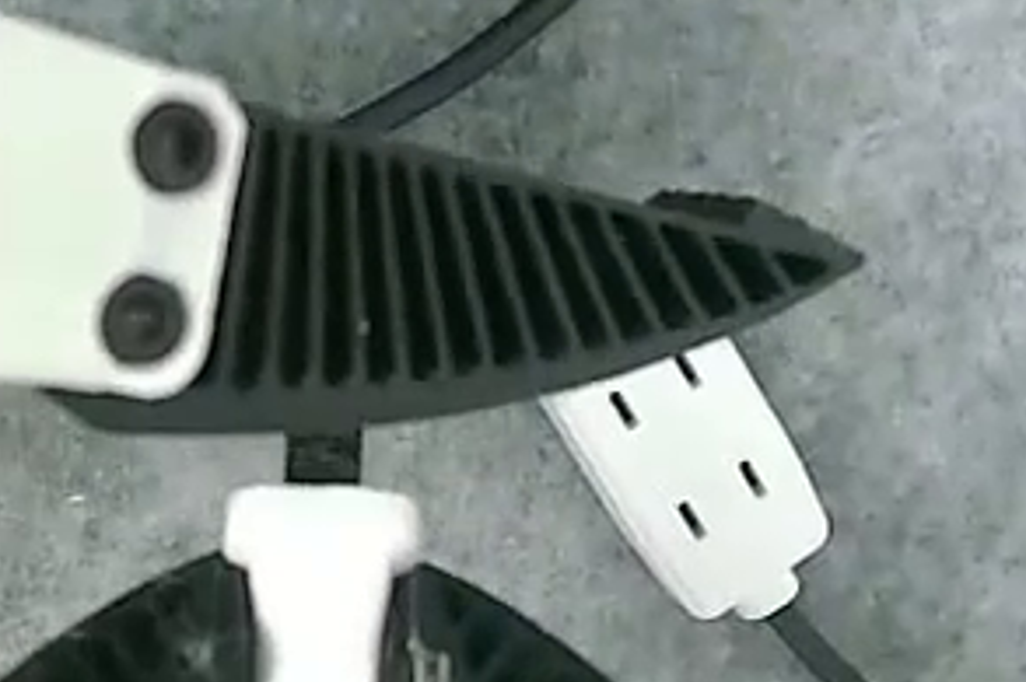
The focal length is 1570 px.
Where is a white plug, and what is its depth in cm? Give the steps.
Pixel: (688, 456)
Endpoints: (624, 528), (783, 433)
Size in pixels = sqrt((783 - 624)^2 + (528 - 433)^2) = 185 px
Real size: about 3.0 cm
Distance = focal length * real size / size in pixels = 1570 * 3.0 / 185 = 25.5 cm
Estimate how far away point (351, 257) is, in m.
0.106
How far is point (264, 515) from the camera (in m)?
0.121
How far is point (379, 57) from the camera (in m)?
0.250
